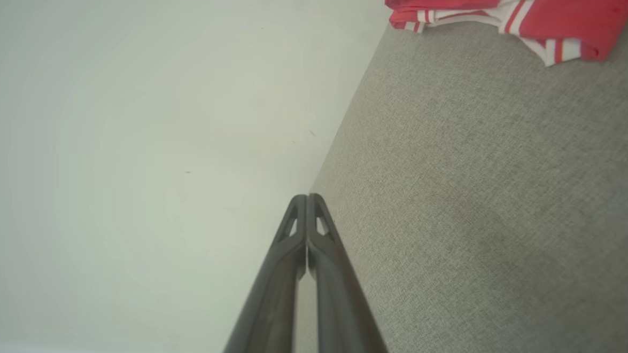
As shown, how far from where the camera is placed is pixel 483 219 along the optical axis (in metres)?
0.159

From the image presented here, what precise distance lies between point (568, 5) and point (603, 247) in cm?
12.1

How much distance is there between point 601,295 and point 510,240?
0.045m

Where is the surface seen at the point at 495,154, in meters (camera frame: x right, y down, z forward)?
(0.116, -0.014, 0.165)

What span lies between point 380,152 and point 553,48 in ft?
0.554

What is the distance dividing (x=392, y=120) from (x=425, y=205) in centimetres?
12.1

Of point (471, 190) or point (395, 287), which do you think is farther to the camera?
point (395, 287)

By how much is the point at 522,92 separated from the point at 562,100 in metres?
0.027

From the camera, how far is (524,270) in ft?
0.426

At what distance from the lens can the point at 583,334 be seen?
3.97 inches

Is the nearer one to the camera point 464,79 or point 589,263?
point 589,263

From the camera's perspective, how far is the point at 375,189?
287mm

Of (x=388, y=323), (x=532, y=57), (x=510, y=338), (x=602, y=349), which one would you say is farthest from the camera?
(x=388, y=323)

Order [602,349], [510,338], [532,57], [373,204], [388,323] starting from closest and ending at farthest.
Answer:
[602,349], [510,338], [532,57], [388,323], [373,204]

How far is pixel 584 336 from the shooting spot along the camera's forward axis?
0.329 feet

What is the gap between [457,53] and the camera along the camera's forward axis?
0.233m

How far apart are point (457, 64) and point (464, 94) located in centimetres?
3.8

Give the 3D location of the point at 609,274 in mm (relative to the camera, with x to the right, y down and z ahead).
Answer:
(125, 41, 100)

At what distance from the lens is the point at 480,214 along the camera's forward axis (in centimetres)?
16.2

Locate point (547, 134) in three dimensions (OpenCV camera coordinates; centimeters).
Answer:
(12.8, -2.3, 14.0)

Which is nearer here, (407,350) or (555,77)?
(555,77)

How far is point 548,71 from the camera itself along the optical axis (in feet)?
0.492

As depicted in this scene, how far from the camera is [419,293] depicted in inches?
7.29
